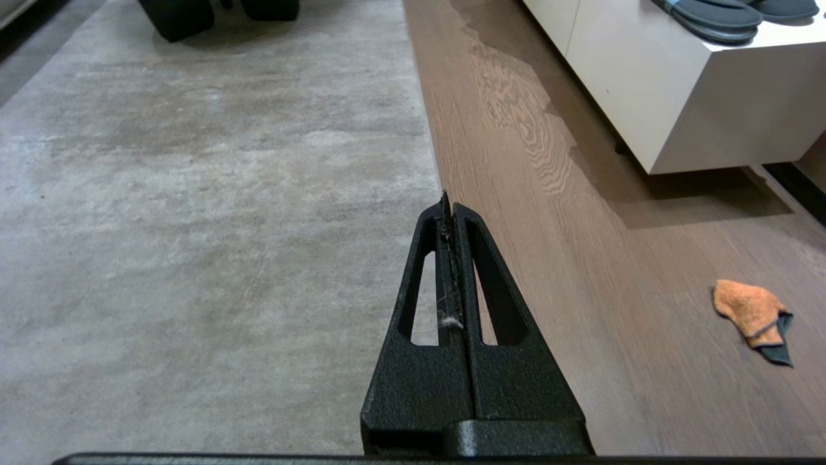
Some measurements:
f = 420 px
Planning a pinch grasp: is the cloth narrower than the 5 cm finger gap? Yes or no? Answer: No
